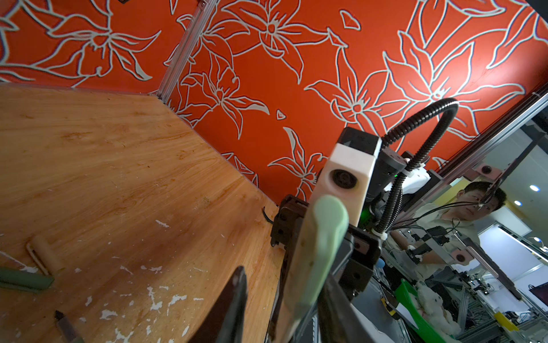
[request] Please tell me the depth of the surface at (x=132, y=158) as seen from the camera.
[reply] 46.7 cm from the camera.
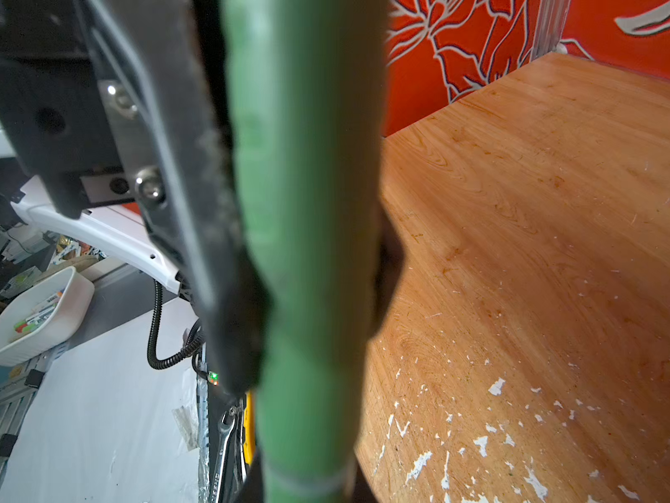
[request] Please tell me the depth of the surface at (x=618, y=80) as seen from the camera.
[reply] 53.8 cm from the camera.
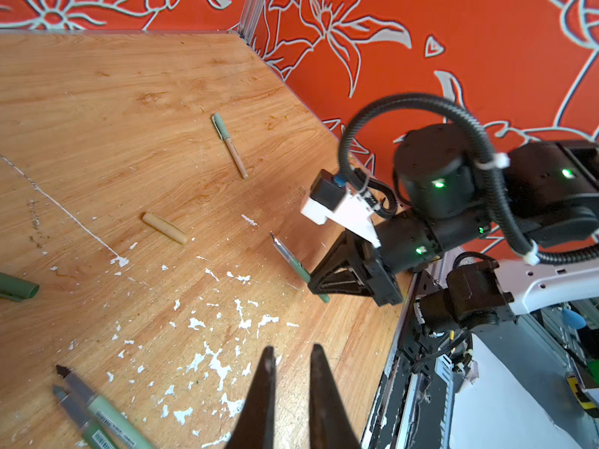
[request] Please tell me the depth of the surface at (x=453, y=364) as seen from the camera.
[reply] 47.3 cm from the camera.
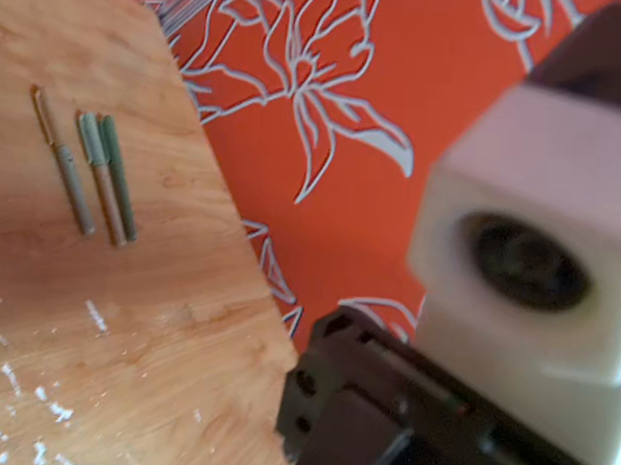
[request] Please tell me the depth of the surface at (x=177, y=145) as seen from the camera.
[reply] 66.7 cm from the camera.
